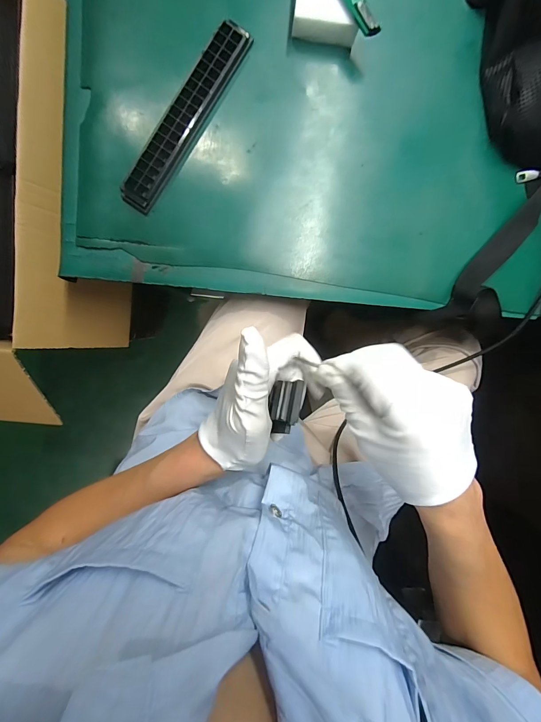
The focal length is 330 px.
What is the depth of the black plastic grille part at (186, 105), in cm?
37.8
